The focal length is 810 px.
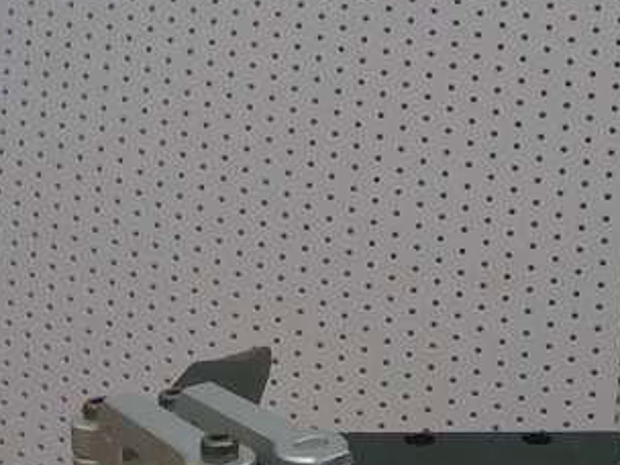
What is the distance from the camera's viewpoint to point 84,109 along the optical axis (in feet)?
2.135

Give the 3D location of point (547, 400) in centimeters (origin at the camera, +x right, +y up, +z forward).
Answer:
(17.1, -12.2, 57.4)

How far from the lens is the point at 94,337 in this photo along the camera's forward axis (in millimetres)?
660

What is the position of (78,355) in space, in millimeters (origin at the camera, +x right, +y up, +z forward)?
(-179, -95, 665)

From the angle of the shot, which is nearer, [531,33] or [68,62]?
[531,33]

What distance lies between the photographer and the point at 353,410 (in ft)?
2.000

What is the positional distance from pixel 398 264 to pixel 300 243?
0.076m

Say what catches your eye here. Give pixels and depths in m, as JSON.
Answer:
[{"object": "appliance", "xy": [337, 86], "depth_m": 0.597}]

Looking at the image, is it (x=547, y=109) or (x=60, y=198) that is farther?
(x=60, y=198)

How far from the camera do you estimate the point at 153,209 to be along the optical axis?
64.1 cm

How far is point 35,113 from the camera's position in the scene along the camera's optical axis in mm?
662

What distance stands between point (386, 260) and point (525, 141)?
134mm

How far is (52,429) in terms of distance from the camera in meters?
0.674

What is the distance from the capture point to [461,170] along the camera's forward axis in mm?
578

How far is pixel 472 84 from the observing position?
1.877ft

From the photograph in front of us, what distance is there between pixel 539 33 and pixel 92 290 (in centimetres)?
39.4

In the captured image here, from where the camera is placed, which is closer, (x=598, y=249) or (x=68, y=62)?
(x=598, y=249)

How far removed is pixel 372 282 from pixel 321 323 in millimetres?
50
